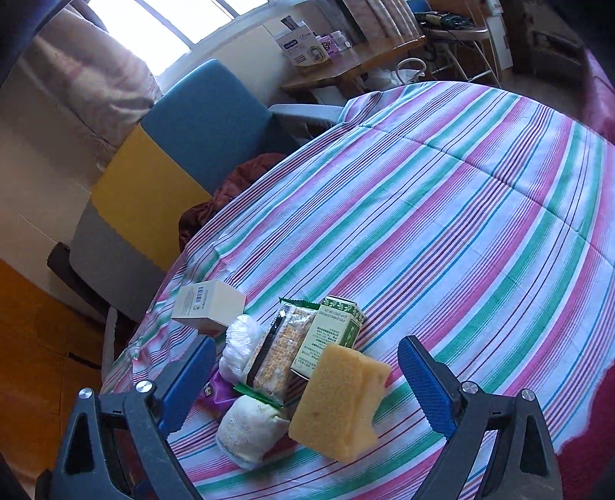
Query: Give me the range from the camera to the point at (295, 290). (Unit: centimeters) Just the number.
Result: 26.2
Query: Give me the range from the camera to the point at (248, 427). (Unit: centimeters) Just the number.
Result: 16.3
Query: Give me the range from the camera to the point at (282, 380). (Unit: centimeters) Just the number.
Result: 18.5
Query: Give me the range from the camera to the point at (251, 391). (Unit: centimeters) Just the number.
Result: 19.5
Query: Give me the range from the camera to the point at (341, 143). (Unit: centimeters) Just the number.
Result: 35.7
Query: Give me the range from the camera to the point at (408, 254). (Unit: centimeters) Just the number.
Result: 20.8
